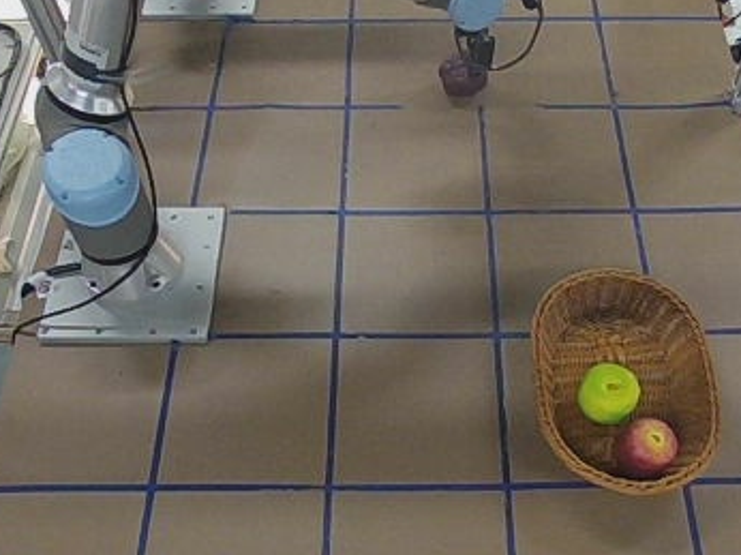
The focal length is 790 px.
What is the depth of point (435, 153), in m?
1.36
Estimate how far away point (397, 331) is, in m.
1.19
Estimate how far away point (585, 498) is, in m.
1.05
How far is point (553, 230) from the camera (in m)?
1.28
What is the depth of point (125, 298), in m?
1.18
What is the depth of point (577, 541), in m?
1.03
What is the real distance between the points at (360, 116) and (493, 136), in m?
0.24
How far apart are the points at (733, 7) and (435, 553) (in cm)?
134.2
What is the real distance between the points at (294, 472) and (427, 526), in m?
0.20
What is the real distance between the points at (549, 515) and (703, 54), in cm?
97.1
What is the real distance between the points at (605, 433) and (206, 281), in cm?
63.7
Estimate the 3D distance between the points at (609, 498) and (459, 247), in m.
0.46
